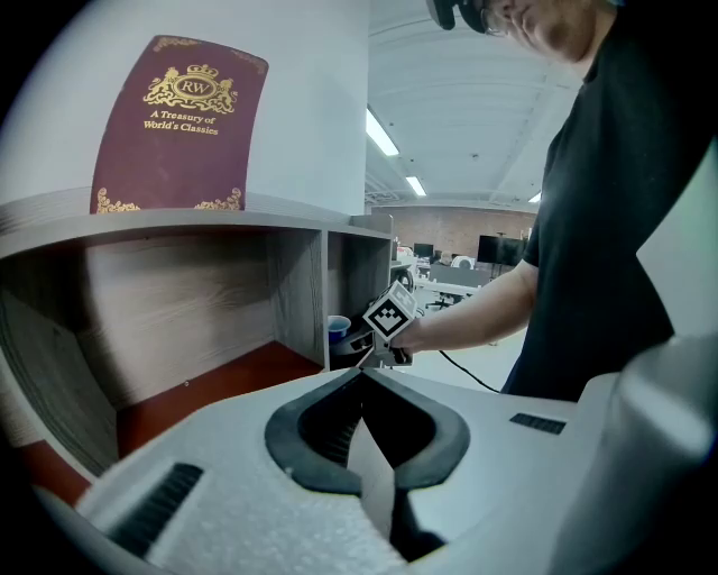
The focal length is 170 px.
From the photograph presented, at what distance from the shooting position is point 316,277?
0.724 feet

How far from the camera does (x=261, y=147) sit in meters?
0.22

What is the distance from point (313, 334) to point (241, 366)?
0.443 feet

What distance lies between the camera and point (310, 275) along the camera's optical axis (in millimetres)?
226

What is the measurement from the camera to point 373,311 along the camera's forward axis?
0.29 meters

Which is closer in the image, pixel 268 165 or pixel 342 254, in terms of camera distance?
pixel 268 165

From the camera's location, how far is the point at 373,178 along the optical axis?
11.856 ft

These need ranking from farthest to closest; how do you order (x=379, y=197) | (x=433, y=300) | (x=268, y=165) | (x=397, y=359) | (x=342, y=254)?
1. (x=379, y=197)
2. (x=433, y=300)
3. (x=342, y=254)
4. (x=397, y=359)
5. (x=268, y=165)

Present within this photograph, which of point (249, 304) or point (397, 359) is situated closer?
point (249, 304)

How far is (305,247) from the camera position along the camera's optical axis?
8.68 inches

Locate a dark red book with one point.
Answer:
[174,125]

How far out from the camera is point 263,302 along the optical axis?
0.929ft

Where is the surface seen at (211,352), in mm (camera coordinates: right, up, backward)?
(-228, -103, -203)

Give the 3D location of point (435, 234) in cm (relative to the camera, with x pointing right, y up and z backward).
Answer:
(211.5, 142.7, -433.4)

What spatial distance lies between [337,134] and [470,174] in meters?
4.01

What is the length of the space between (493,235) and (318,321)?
5242mm

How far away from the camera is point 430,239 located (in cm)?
442.4

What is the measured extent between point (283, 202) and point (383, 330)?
289 mm
